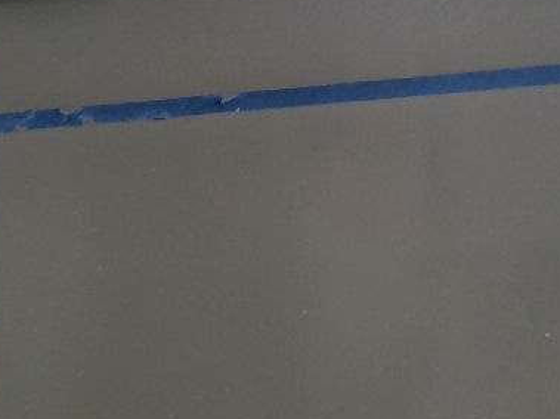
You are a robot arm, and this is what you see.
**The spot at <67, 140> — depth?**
~35.0 centimeters

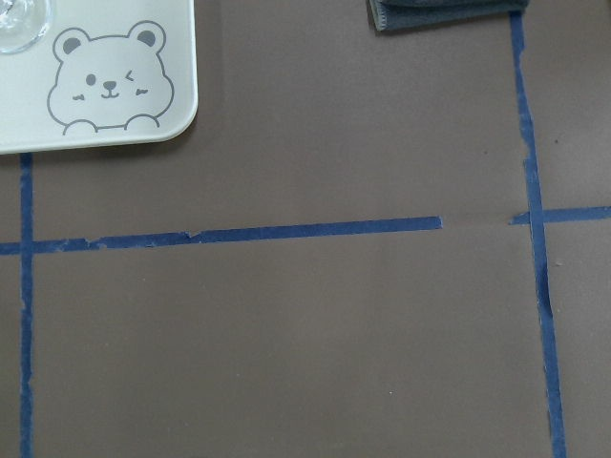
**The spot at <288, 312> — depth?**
~33.7 centimeters

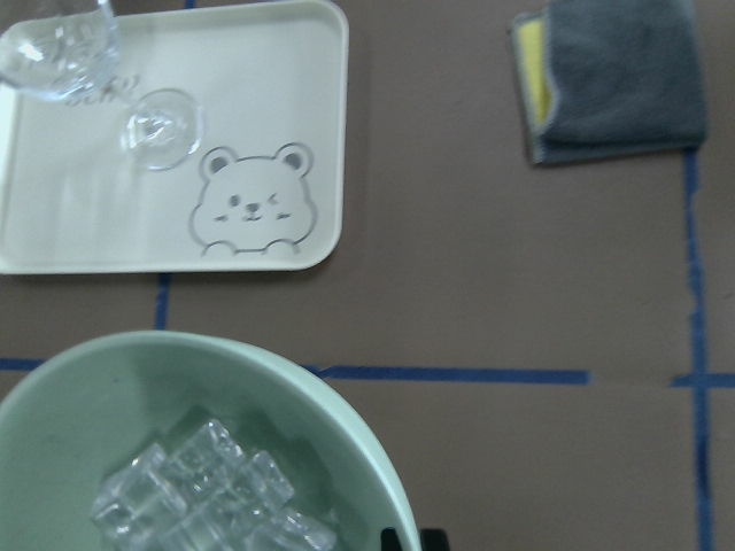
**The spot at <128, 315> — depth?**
~42.7 centimeters

